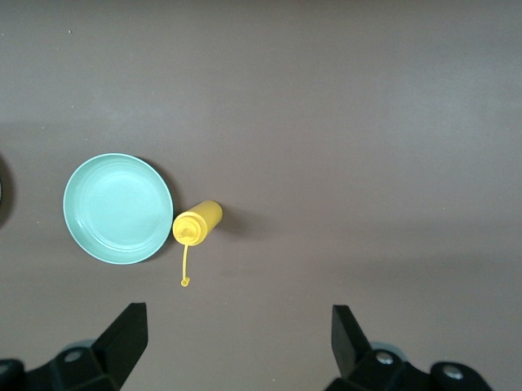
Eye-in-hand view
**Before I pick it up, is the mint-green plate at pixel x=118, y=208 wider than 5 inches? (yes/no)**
yes

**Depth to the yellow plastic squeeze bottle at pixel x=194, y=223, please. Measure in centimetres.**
roughly 41.8 centimetres

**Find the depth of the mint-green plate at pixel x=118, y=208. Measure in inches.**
roughly 22.4 inches

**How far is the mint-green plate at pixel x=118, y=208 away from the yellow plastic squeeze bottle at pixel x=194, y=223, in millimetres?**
roughly 229 millimetres

